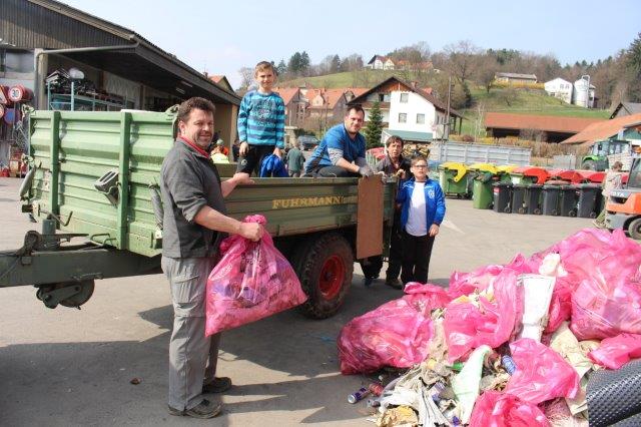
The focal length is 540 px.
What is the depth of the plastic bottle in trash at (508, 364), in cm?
354.7
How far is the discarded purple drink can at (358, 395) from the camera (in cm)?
383.0
